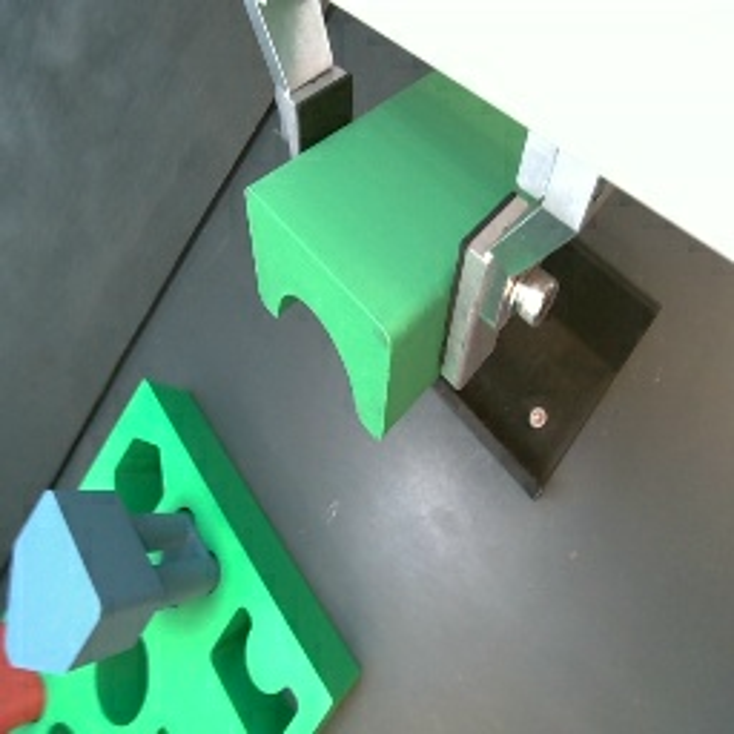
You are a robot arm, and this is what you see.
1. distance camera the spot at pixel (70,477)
Around 438 mm.
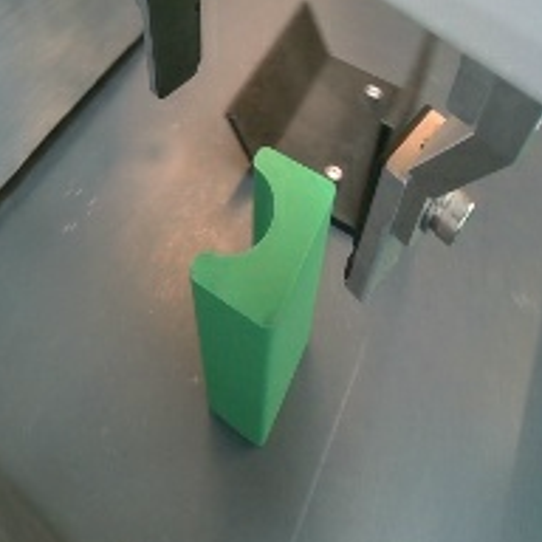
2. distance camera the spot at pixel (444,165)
Around 100 mm.
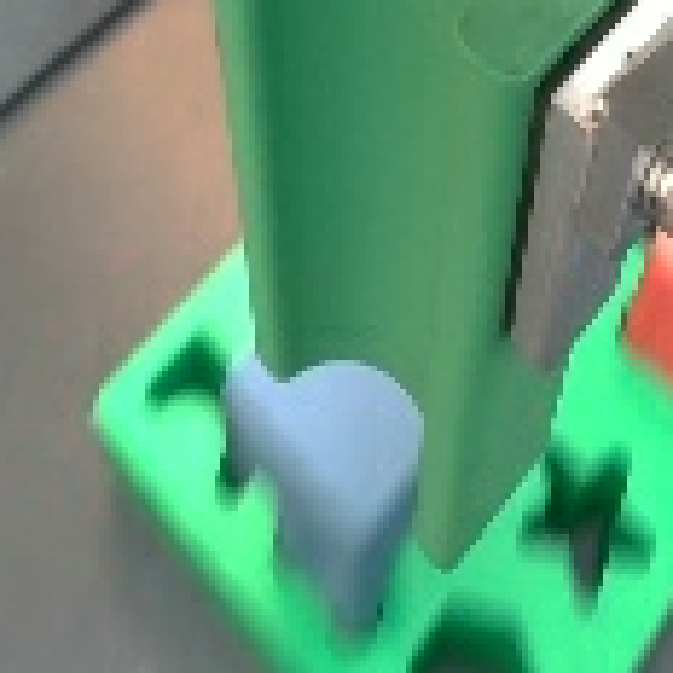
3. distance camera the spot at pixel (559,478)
Around 406 mm.
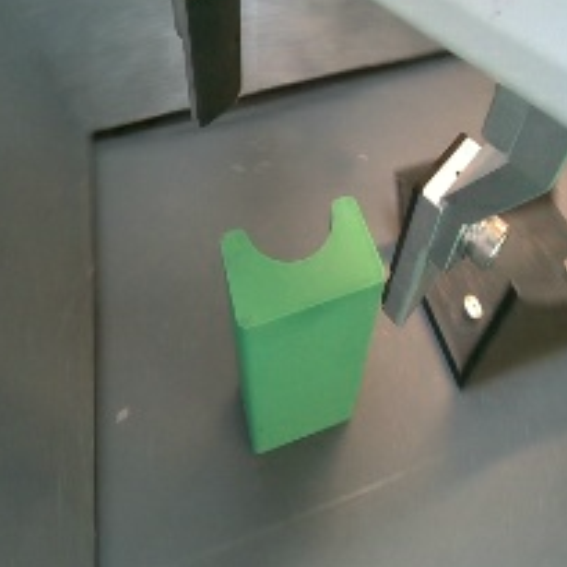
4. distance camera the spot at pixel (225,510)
Around 226 mm.
